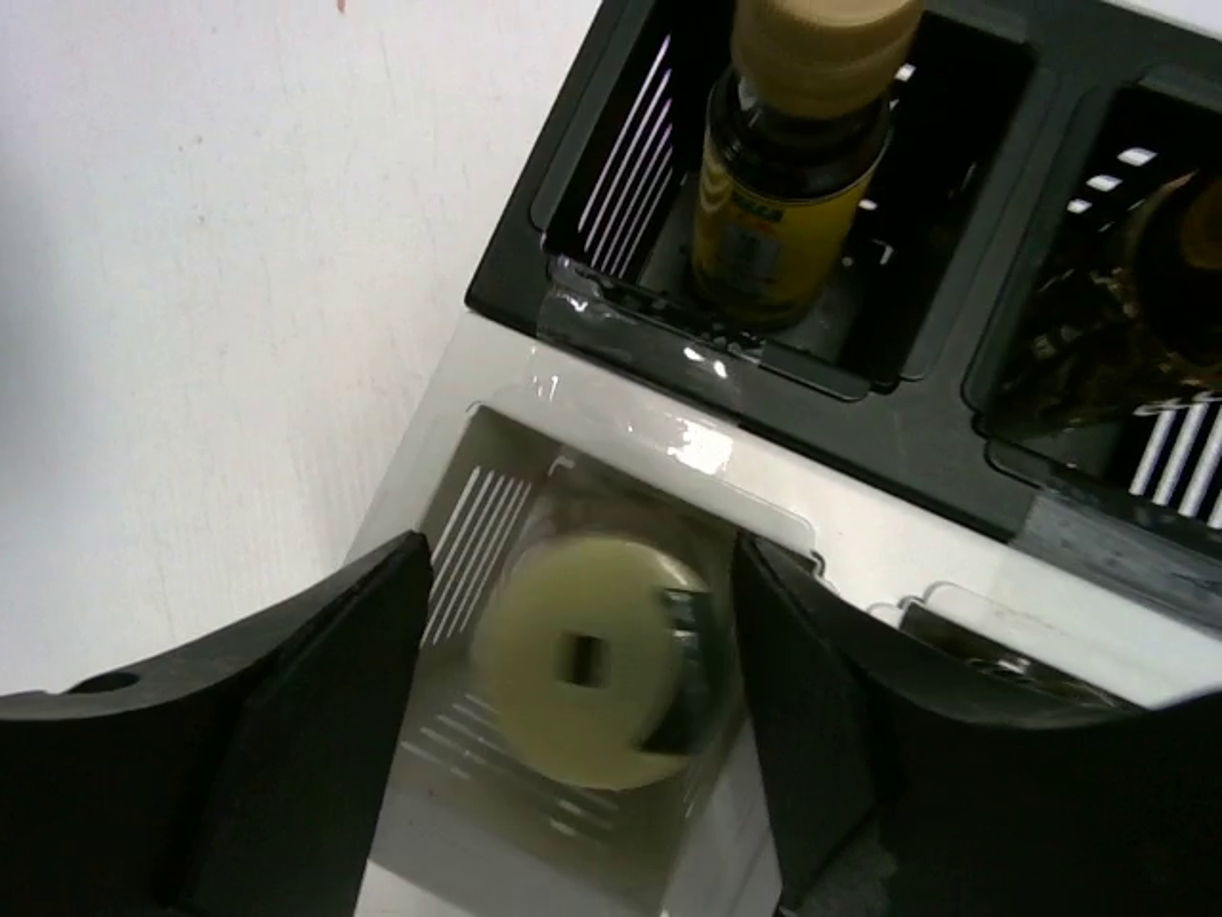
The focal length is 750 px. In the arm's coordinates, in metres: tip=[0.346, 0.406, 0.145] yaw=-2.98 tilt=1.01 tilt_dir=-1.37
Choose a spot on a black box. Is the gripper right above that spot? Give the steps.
Black box: pixel (764, 383)
Spot straight below the gripper: (579, 552)
Error right in the image ≈ 0.037 m
Error up in the image ≈ 0.033 m
Image right, in the arm's axes = (cos(yaw), sin(yaw)) = (cos(-2.98), sin(-2.98)) = (-0.987, -0.161)
Image up, in the arm's axes = (-sin(yaw), cos(yaw)) = (0.161, -0.987)
Move = error right × image right + error up × image up = 0.037 × (-0.987, -0.161) + 0.033 × (0.161, -0.987) = (-0.031, -0.039) m
New position = tip + move = (0.346, 0.406) + (-0.031, -0.039) = (0.315, 0.367) m
Length of the move = √((-0.031)² + (-0.039)²) = 0.050 m
Lined up (within 0.02 m)? 0.050 ≥ 0.02, so no
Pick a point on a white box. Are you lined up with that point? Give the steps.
White box: pixel (631, 444)
Spot straight below the gripper: (579, 552)
Error right in the image ≈ 0.010 m
Error up in the image ≈ 0.021 m
Image right, in the arm's axes = (cos(yaw), sin(yaw)) = (cos(-2.98), sin(-2.98)) = (-0.987, -0.161)
Image up, in the arm's axes = (-sin(yaw), cos(yaw)) = (0.161, -0.987)
Move = error right × image right + error up × image up = 0.010 × (-0.987, -0.161) + 0.021 × (0.161, -0.987) = (-0.006, -0.022) m
New position = tip + move = (0.346, 0.406) + (-0.006, -0.022) = (0.340, 0.384) m
Length of the move = √((-0.006)² + (-0.022)²) = 0.023 m
Lined up (within 0.02 m)? 0.023 ≥ 0.02, so no
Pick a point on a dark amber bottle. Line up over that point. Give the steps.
Dark amber bottle: pixel (1156, 249)
Spot straight below the gripper: (579, 552)
Error right in the image ≈ 0.103 m
Error up in the image ≈ 0.052 m
Image right, in the arm's axes = (cos(yaw), sin(yaw)) = (cos(-2.98), sin(-2.98)) = (-0.987, -0.161)
Image up, in the arm's axes = (-sin(yaw), cos(yaw)) = (0.161, -0.987)
Move = error right × image right + error up × image up = 0.103 × (-0.987, -0.161) + 0.052 × (0.161, -0.987) = (-0.093, -0.068) m
New position = tip + move = (0.346, 0.406) + (-0.093, -0.068) = (0.253, 0.338) m
Length of the move = √((-0.093)² + (-0.068)²) = 0.115 m
Lined up to begin with (within 0.02 m)? 0.115 ≥ 0.02, so no
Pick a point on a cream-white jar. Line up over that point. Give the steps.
Cream-white jar: pixel (583, 660)
Spot straight below the gripper: (579, 552)
Error right in the image ≈ 0.002 m
Error up in the image ≈ -0.021 m
Image right, in the arm's axes = (cos(yaw), sin(yaw)) = (cos(-2.98), sin(-2.98)) = (-0.987, -0.161)
Image up, in the arm's axes = (-sin(yaw), cos(yaw)) = (0.161, -0.987)
Move = error right × image right + error up × image up = 0.002 × (-0.987, -0.161) + (-0.021) × (0.161, -0.987) = (-0.005, 0.020) m
New position = tip + move = (0.346, 0.406) + (-0.005, 0.020) = (0.341, 0.426) m
Length of the move = √((-0.005)² + 0.020²) = 0.021 m
Lined up to begin with (within 0.02 m)? 0.021 ≥ 0.02, so no
